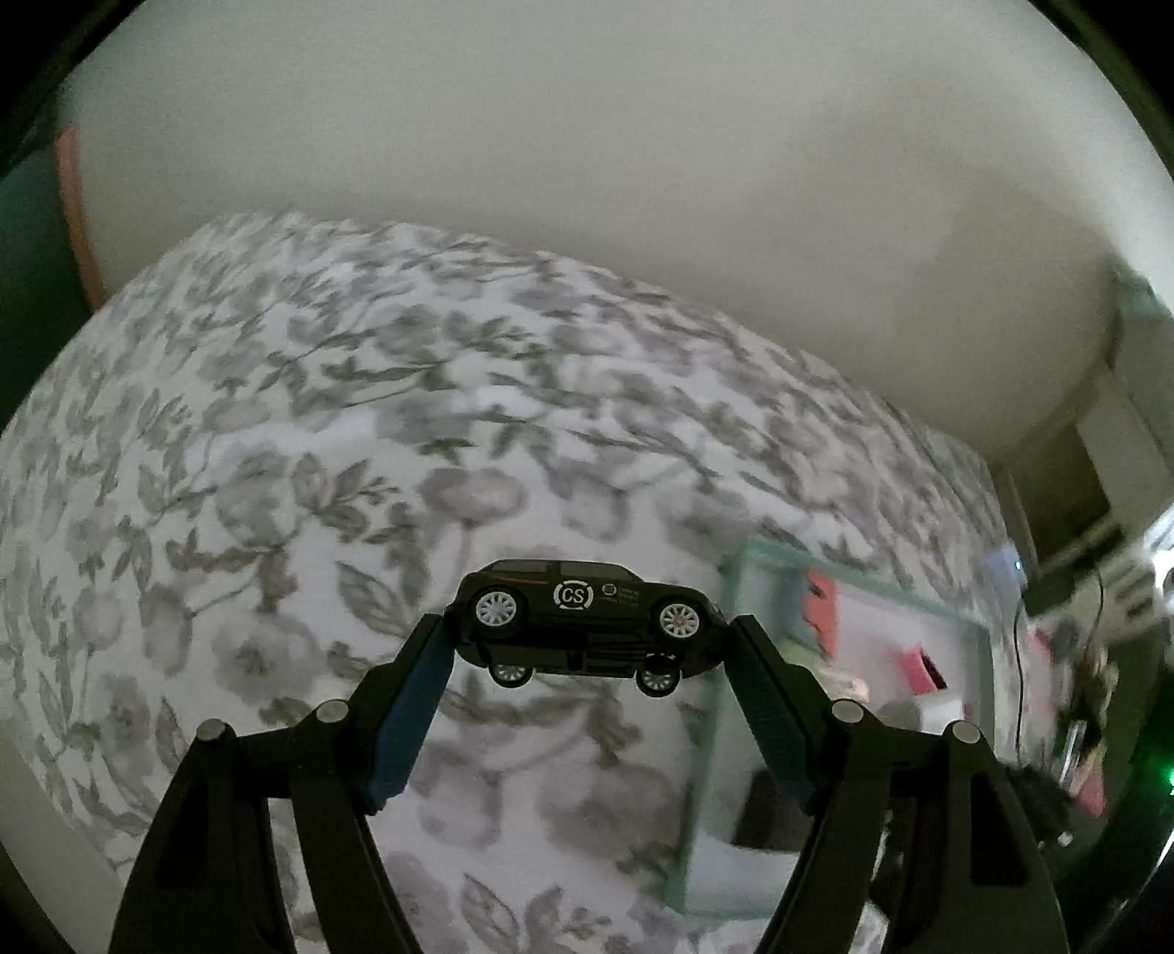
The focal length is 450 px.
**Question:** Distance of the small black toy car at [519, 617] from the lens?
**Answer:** About 10.4 cm.

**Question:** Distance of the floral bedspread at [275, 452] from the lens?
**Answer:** About 25.7 cm.

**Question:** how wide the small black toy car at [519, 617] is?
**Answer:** That'd be about 3.0 cm.

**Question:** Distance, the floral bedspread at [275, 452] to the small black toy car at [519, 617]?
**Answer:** 25.8 cm

